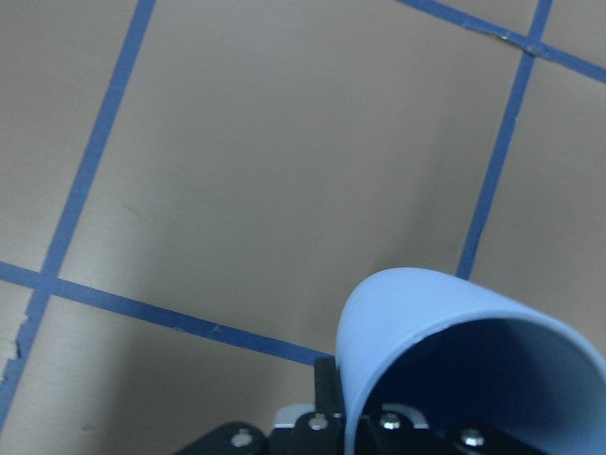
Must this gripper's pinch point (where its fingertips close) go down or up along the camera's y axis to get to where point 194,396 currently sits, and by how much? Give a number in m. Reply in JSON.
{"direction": "down", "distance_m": 0.042}

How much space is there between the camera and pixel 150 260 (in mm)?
258

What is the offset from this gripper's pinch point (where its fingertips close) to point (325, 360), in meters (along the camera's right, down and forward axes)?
(-0.005, -0.007, 0.007)

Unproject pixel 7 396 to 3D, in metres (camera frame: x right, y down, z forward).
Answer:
(-0.170, 0.096, 0.246)

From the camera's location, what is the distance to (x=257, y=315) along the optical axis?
265 millimetres

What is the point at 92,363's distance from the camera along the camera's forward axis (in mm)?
253

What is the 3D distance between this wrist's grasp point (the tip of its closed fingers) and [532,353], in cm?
7.3

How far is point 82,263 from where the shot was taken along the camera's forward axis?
25.3 cm

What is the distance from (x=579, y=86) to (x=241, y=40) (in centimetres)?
22.8

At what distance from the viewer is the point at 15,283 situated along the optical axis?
0.815ft

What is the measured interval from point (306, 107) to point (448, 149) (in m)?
0.095

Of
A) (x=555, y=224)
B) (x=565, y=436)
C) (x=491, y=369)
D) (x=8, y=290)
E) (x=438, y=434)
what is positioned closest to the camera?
(x=438, y=434)

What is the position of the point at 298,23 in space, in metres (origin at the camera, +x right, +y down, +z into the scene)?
(-0.005, -0.127, 0.273)

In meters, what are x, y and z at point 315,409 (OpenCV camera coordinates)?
(0.002, 0.053, 0.127)

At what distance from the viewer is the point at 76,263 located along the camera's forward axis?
0.253m

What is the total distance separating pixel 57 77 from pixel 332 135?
165 mm

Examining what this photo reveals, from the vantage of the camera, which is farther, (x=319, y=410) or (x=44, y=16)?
(x=44, y=16)

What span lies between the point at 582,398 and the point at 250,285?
0.580 feet

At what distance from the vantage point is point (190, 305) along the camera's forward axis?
261 millimetres

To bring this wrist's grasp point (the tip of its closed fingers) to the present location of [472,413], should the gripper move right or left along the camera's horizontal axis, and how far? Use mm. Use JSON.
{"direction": "right", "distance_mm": 60}

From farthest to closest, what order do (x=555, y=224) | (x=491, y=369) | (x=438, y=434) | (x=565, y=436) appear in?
(x=555, y=224) > (x=491, y=369) > (x=565, y=436) > (x=438, y=434)

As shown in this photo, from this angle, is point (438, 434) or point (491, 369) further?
point (491, 369)

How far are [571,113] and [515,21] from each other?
0.072 m

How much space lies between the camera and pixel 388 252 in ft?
0.907

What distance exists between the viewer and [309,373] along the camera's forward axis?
26.8cm

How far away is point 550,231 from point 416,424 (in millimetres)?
226
